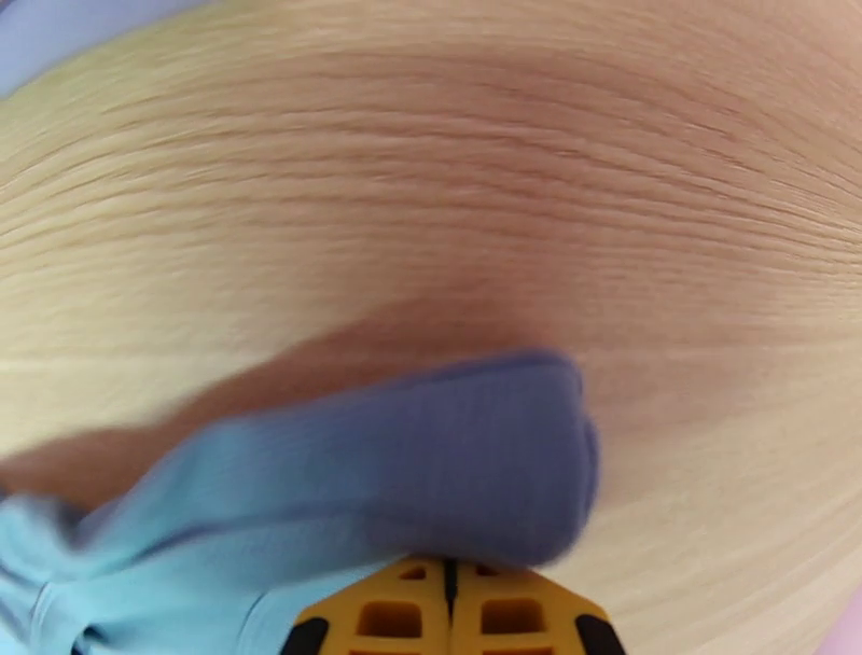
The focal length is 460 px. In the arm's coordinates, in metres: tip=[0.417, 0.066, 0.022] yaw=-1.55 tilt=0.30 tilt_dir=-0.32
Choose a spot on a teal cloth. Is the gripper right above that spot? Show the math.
Teal cloth: at (431, 463)
Where the gripper would land: (451, 541)
Offset right in the image ≈ -0.004 m
Offset up in the image ≈ 0.027 m
Image right, in the arm's axes = (cos(yaw), sin(yaw)) = (cos(-1.55), sin(-1.55)) = (0.021, -1.000)
Image up, in the arm's axes = (-sin(yaw), cos(yaw)) = (1.000, 0.021)
Move = offset right × image right + offset up × image up = -0.004 × (0.021, -1.000) + 0.027 × (1.000, 0.021) = (0.027, 0.005) m
New position = tip + move = (0.417, 0.066) + (0.027, 0.005) = (0.444, 0.071) m
Distance to move = √(0.027² + 0.005²) = 0.027 m
Lined up (within 0.02 m)? 0.027 ≥ 0.02, so no
